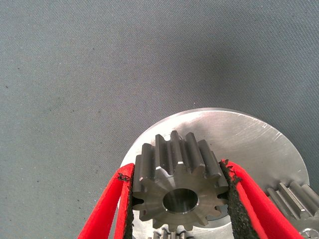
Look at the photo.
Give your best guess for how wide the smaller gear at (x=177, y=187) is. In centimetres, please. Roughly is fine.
Something like 4 centimetres.
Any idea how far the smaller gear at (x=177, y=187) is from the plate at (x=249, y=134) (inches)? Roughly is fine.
Around 3 inches, point to point.
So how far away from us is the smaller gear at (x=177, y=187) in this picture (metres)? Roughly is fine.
Maybe 0.08 metres.
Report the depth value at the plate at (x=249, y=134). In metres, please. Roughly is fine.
The camera is 0.12 metres from the plate at (x=249, y=134).
